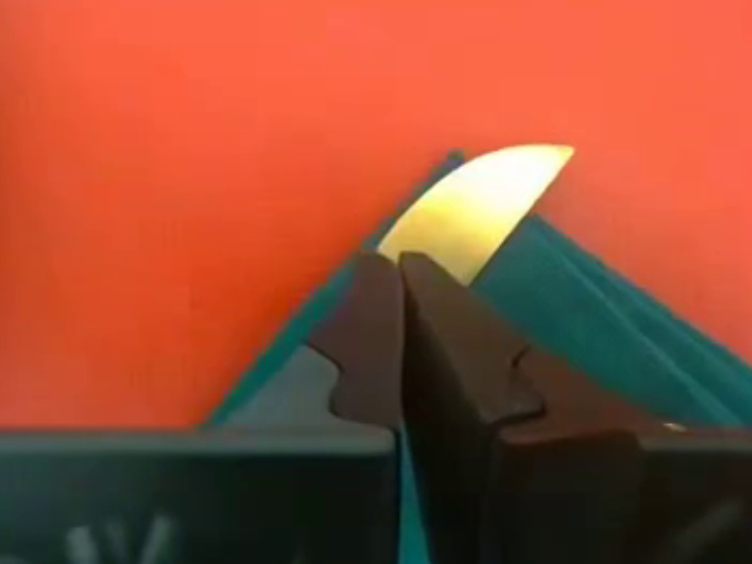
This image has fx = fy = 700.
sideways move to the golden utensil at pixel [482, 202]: right by 15 millimetres
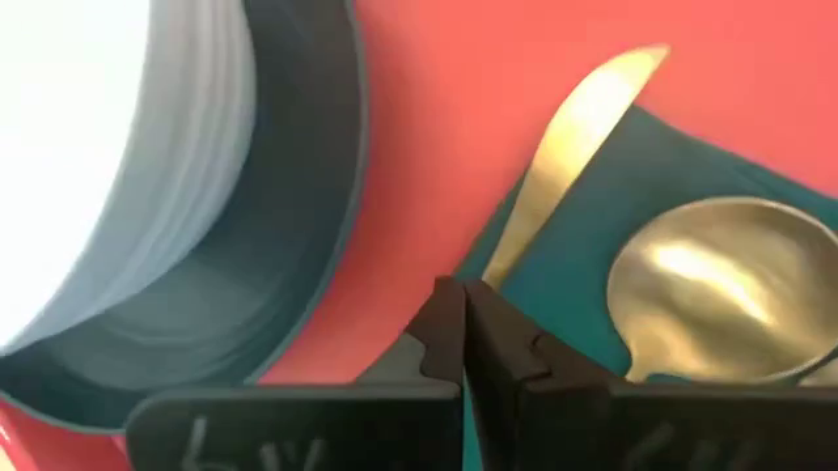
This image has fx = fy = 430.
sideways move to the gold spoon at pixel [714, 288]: right by 70 millimetres
